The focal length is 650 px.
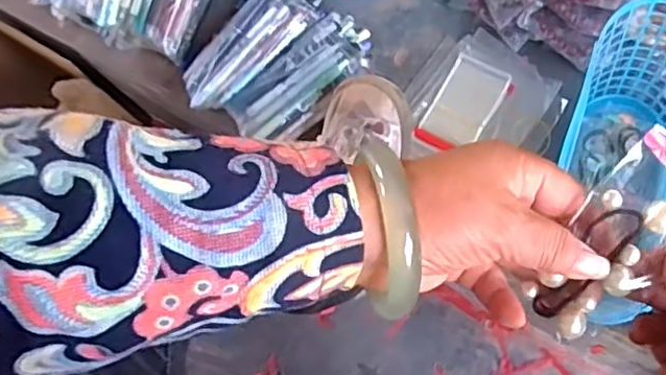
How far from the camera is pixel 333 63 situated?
714mm

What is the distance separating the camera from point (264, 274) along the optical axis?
257 mm

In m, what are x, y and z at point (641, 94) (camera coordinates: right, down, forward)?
(0.320, -0.097, 0.624)

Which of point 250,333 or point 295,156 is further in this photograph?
point 250,333

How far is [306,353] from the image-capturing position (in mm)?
861

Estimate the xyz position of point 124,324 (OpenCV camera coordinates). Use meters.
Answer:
(-0.073, 0.050, 0.258)

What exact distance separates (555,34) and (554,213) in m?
0.446

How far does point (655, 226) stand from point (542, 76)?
0.457 metres

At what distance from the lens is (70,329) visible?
25.0 cm

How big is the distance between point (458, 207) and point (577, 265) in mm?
68

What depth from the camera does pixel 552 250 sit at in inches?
10.61

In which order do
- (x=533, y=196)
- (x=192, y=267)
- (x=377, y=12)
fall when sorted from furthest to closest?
(x=377, y=12) > (x=533, y=196) > (x=192, y=267)

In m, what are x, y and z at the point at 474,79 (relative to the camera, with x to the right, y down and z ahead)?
(0.161, -0.120, 0.709)

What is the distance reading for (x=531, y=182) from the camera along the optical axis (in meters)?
0.285

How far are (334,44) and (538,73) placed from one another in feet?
0.744

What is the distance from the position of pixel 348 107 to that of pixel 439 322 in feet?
1.113

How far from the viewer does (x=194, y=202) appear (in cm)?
25.0

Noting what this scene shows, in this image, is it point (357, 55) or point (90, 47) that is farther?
point (90, 47)

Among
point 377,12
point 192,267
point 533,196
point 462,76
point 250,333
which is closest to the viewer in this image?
point 192,267

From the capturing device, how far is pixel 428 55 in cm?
74.4

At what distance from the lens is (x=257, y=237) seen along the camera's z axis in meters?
0.251

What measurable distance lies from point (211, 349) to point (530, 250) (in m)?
0.688

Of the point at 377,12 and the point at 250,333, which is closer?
the point at 377,12
